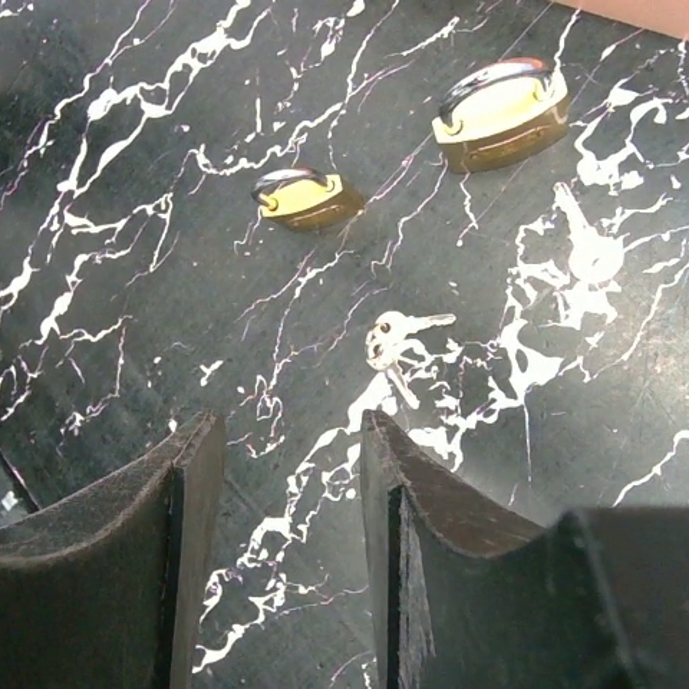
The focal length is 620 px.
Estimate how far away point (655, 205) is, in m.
0.239
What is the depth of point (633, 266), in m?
0.242
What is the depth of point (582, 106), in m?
0.250
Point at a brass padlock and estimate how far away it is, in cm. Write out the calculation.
Position in the image: (504, 108)
Edge pixels: (438, 140), (567, 87)
Size in the image = √((567 − 438)² + (140 − 87)²) = 139 px
Actual size ≈ 4.7 cm
Depth = focal length × actual size ÷ size in the image = 620 × 4.7 ÷ 139 = 21.0 cm
